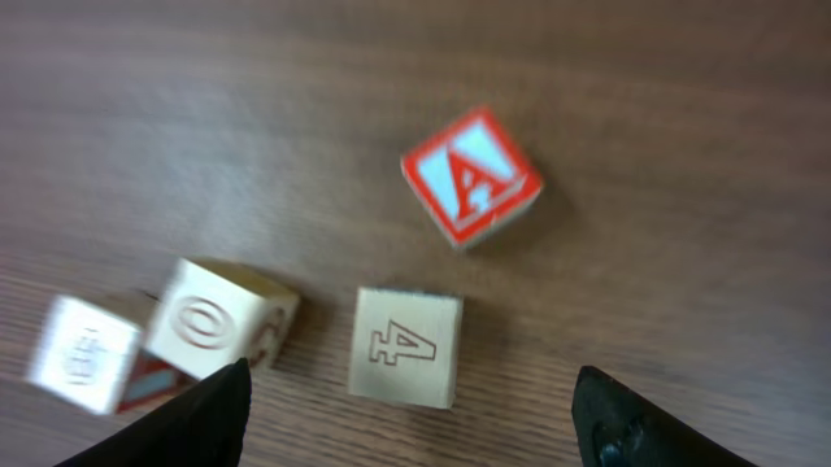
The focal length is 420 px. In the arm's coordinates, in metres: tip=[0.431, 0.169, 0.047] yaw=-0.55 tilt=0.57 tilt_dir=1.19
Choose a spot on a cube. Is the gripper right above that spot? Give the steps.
Cube: at (408, 323)
Going straight down, the gripper lands at: (420, 367)
Error right in the image ≈ -0.004 m
Error up in the image ≈ 0.012 m
Image right, in the arm's axes = (cos(yaw), sin(yaw)) = (cos(-0.55), sin(-0.55)) = (0.853, -0.523)
Image up, in the arm's axes = (-sin(yaw), cos(yaw)) = (0.523, 0.853)
Move = error right × image right + error up × image up = -0.004 × (0.853, -0.523) + 0.012 × (0.523, 0.853) = (0.003, 0.012) m
New position = tip + move = (0.431, 0.169) + (0.003, 0.012) = (0.434, 0.181) m
Distance to move = √(0.003² + 0.012²) = 0.012 m
Lined up (within 0.02 m)? 0.012 < 0.02, so yes
